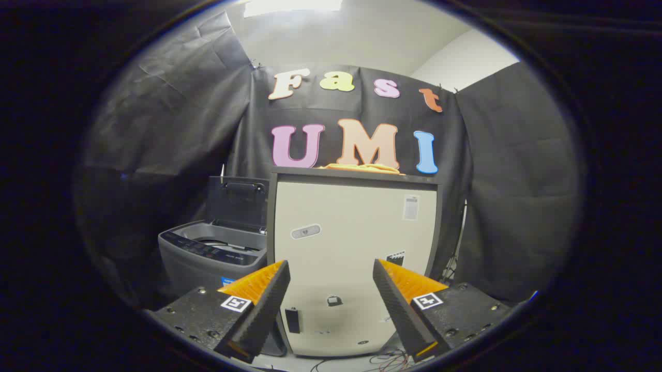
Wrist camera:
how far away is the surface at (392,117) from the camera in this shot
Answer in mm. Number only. 906
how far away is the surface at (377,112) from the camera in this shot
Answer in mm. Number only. 897
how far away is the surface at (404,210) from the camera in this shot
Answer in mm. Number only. 348
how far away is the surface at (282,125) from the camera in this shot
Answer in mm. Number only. 839
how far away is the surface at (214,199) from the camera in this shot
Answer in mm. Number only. 584
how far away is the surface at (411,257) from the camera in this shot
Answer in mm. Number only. 353
